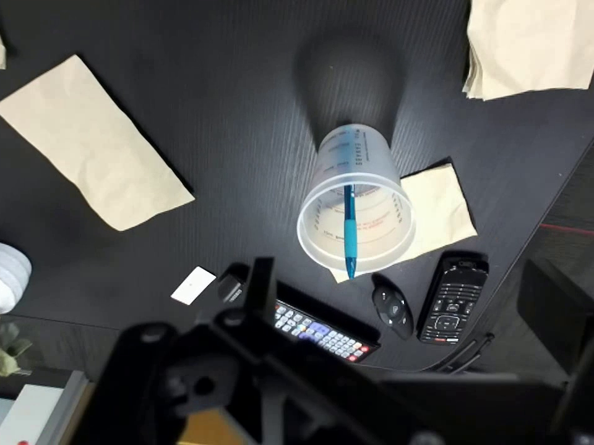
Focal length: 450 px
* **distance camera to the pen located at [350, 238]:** 38 centimeters
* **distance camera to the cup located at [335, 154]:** 36 centimeters
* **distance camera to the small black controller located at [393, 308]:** 53 centimeters
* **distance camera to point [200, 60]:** 38 centimeters
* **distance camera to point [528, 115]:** 39 centimeters
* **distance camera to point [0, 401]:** 239 centimeters
